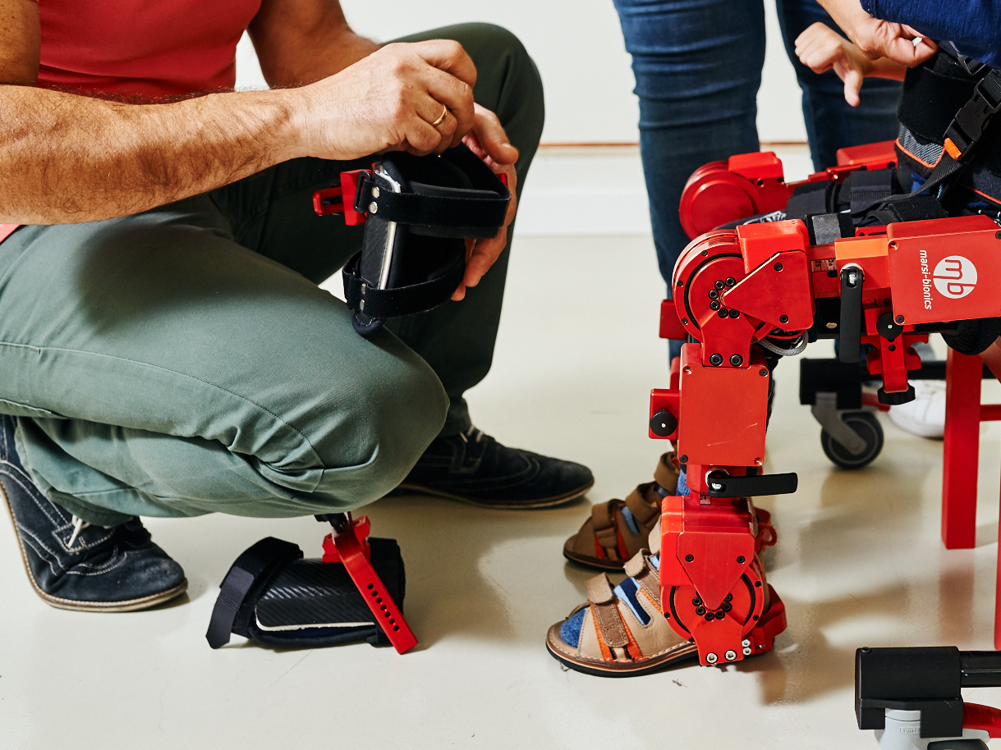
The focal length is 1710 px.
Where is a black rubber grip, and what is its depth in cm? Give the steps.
Position in the image: (750, 484)
Edge pixels: (709, 486), (796, 484)
Size in pixels = √((796 − 709)² + (486 − 484)²) = 87 px
Physical size ≈ 6.7 cm
Distance from the camera = focal length × physical size / size in pixels = 1710 × 6.7 / 87 = 131.7 cm
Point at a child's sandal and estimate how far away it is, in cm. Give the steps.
Position in the image: (637, 523)
Edge pixels: (565, 541), (763, 509)
Size in pixels = √((763 − 565)² + (541 − 509)²) = 201 px
Physical size ≈ 17.9 cm
Distance from the camera = focal length × physical size / size in pixels = 1710 × 17.9 / 201 = 152.3 cm
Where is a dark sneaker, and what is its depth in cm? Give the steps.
Position in the image: (494, 473)
Edge pixels: (413, 468), (594, 482)
Size in pixels = √((594 − 413)² + (482 − 468)²) = 182 px
Physical size ≈ 17.6 cm
Distance from the camera = focal length × physical size / size in pixels = 1710 × 17.6 / 182 = 165.4 cm
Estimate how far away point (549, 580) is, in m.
1.519
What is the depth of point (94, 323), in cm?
131.0
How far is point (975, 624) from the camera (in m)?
1.439
